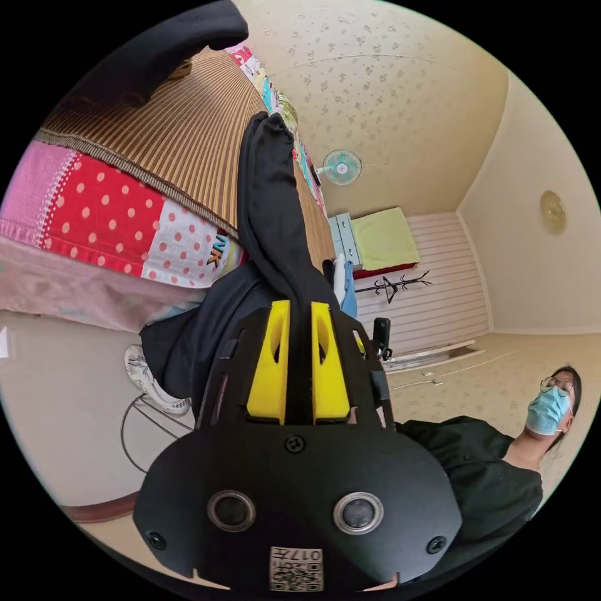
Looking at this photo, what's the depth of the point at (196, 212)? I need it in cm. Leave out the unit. 18
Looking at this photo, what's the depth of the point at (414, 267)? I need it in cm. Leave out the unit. 257
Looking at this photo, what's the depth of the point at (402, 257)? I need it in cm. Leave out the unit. 238
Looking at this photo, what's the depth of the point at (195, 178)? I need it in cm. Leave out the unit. 17
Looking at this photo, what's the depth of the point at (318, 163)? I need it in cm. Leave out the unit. 160
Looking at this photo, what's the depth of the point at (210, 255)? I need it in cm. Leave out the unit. 23
